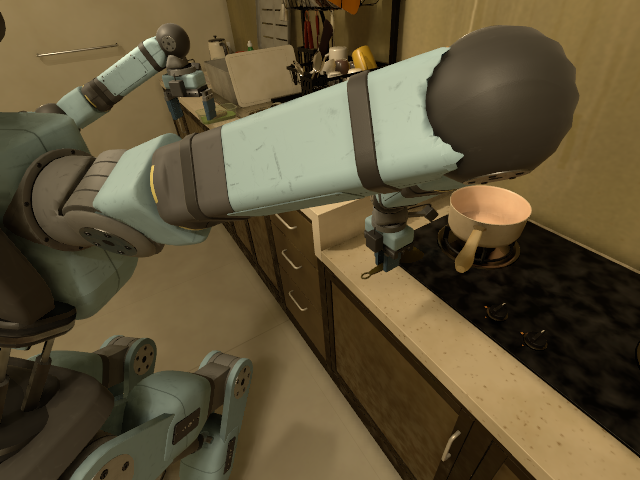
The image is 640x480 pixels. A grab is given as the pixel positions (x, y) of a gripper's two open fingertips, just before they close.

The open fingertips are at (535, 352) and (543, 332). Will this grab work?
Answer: Yes

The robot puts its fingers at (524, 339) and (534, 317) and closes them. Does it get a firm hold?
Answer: No

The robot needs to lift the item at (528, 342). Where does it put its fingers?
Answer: [[531, 354], [533, 326]]

